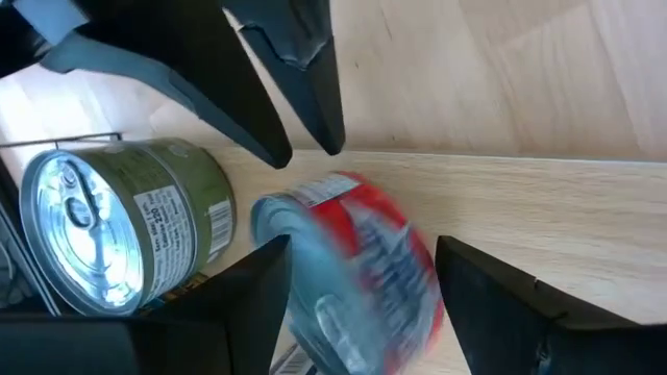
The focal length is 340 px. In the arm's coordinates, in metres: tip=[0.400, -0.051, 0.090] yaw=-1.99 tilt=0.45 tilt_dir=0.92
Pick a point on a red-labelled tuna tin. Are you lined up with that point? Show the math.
Red-labelled tuna tin: pixel (365, 305)
Going straight down, the gripper lands at: (376, 239)
Error right in the picture ≈ 0.001 m
Error up in the picture ≈ -0.017 m
Picture right, in the arm's axes = (cos(yaw), sin(yaw)) = (cos(-1.99), sin(-1.99)) = (-0.407, -0.913)
Picture up, in the arm's axes = (-sin(yaw), cos(yaw)) = (0.913, -0.407)
Move = error right · picture right + error up · picture up = 0.001 · (-0.407, -0.913) + (-0.017) · (0.913, -0.407) = (-0.016, 0.006) m
Goal = tip + move = (0.400, -0.051) + (-0.016, 0.006) = (0.384, -0.045) m
Distance to move = √((-0.016)² + 0.006²) = 0.017 m
Lined up (within 0.02 m)? 0.017 < 0.02, so yes
